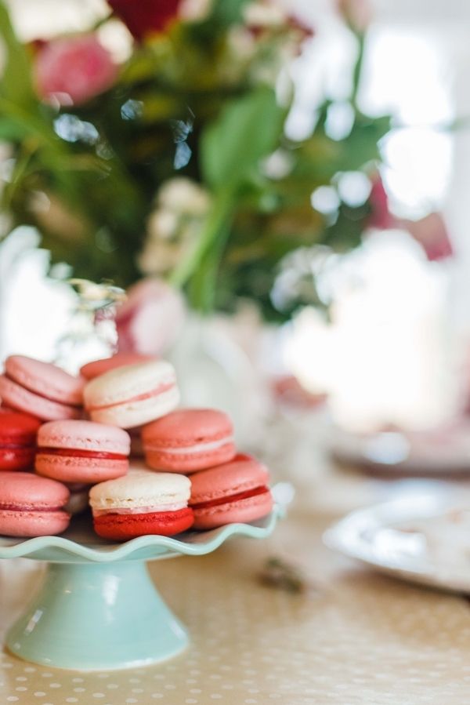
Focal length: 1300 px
check: width of the red macaron at x=230, y=493 < 4 inches? Answer yes or no.
yes
How far is it from the red macaron at x=230, y=493 over to the macaron shell at x=141, y=491? Use a full sentence.
The 3D distance between the red macaron at x=230, y=493 and the macaron shell at x=141, y=491 comes to 2.0 inches.
Can you estimate how long the pink macaron at x=81, y=452 is? Use a full sentence.
From one end to the other, the pink macaron at x=81, y=452 is roughly 1.7 inches.
How far is it from the macaron at x=142, y=505 over to the cake stand base at x=97, y=619? Use a full sentence.
The cake stand base at x=97, y=619 lies at a distance from the macaron at x=142, y=505 of about 3.1 inches.
Length of the macaron shell at x=141, y=491? Use a full sentence.
The estimate for the length of the macaron shell at x=141, y=491 is 1.8 inches.
The green leaf at x=240, y=138: how wide? Use a full sentence.
Width-wise, the green leaf at x=240, y=138 comes in at 1.7 inches.
I'm curious how long the macaron at x=142, y=505 is. Use a full sentence.
The object referred to as the macaron at x=142, y=505 is roughly 1.7 inches long.
